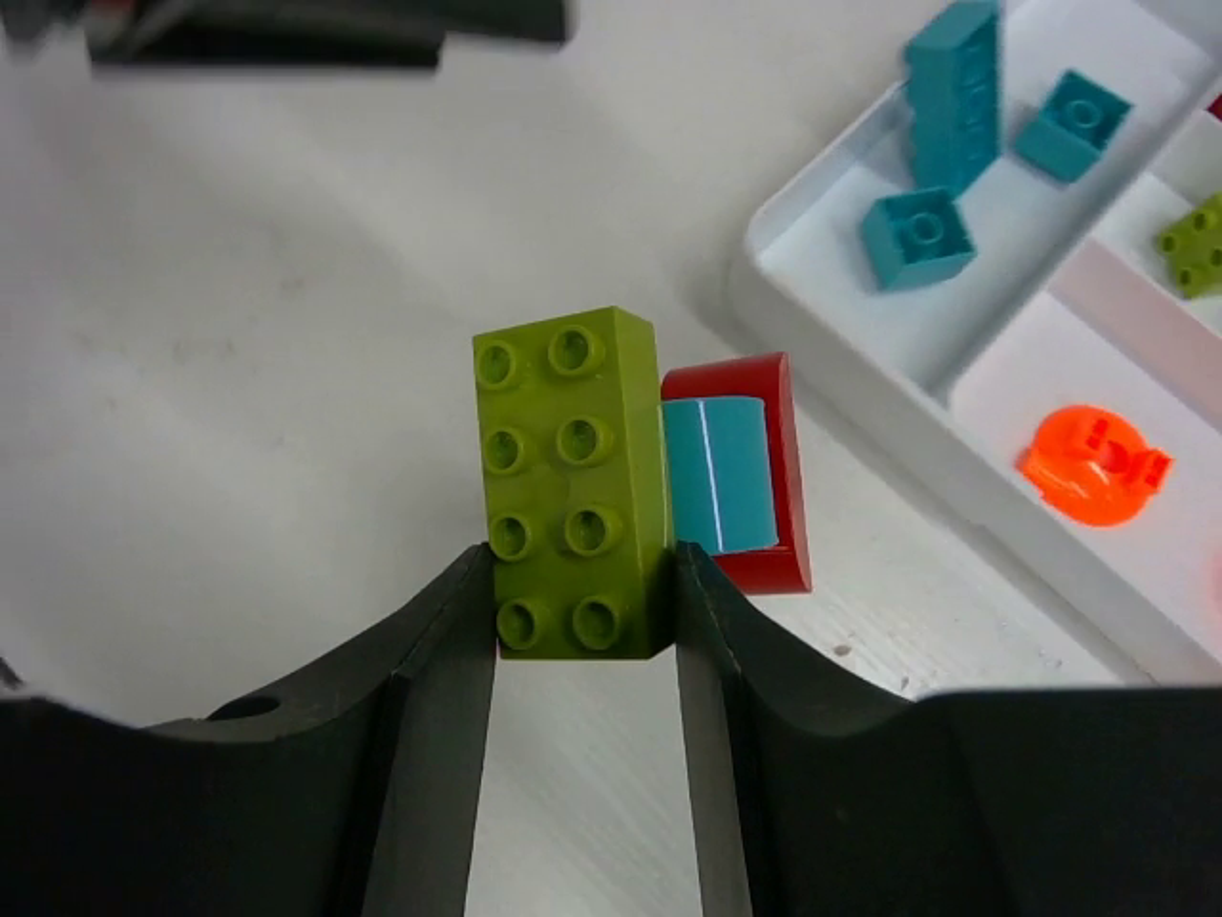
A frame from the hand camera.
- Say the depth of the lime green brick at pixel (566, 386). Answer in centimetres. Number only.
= 13.4
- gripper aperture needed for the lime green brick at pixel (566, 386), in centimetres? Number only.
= 3.3
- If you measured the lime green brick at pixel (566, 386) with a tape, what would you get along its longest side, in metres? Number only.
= 0.060
